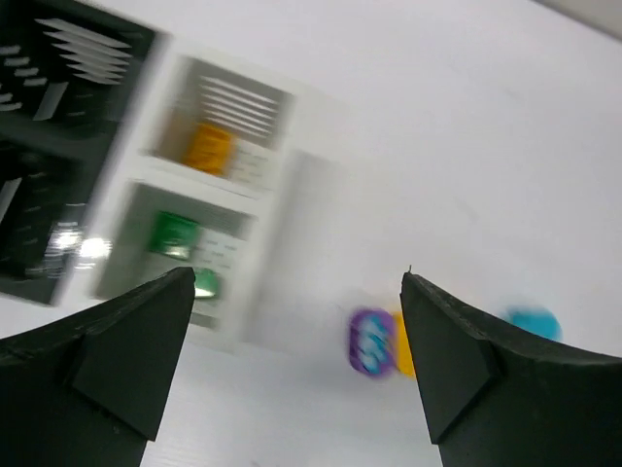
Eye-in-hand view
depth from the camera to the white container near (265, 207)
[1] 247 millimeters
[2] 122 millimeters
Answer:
[1] 247 millimeters
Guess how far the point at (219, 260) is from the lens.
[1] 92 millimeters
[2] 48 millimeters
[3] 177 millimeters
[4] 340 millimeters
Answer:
[4] 340 millimeters
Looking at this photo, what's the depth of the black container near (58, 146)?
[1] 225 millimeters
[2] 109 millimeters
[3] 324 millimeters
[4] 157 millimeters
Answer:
[1] 225 millimeters
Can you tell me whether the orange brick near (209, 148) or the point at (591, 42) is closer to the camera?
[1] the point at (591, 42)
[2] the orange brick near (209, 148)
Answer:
[2] the orange brick near (209, 148)
